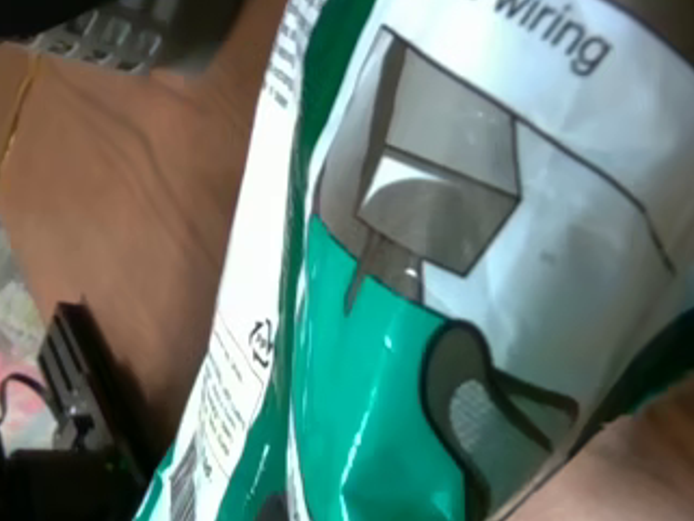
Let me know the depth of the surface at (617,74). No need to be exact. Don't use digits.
Six centimetres.

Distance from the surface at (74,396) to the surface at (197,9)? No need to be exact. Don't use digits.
Twenty-eight centimetres.

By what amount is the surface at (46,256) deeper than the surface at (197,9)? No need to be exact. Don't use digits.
Twenty-one centimetres.

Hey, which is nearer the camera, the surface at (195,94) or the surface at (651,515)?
The surface at (651,515).

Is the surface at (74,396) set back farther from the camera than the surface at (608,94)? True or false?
True.

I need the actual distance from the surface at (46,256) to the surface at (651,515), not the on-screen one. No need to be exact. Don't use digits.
Sixty centimetres.

